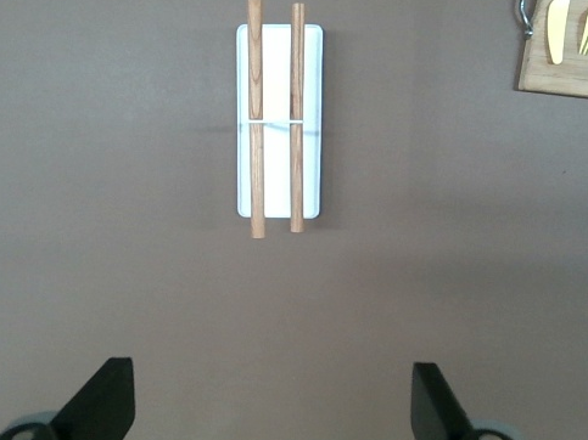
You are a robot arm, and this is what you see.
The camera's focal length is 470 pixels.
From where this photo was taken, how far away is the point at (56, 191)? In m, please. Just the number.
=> 0.627
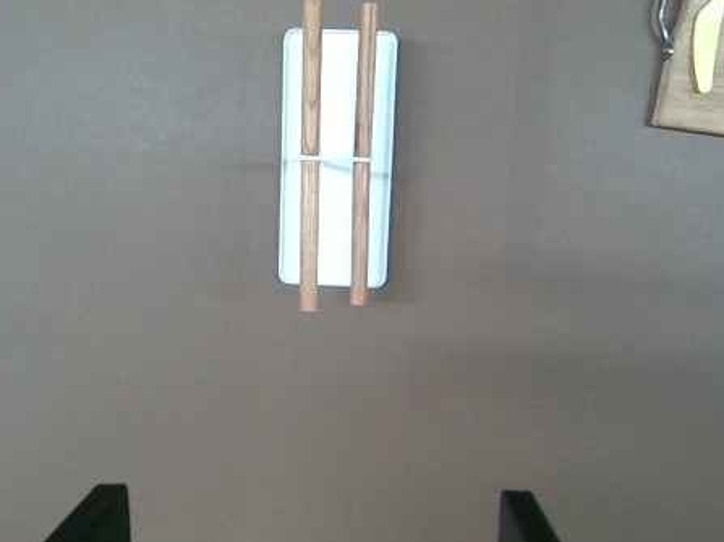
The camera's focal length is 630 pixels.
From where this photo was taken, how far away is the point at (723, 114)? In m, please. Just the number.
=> 0.587
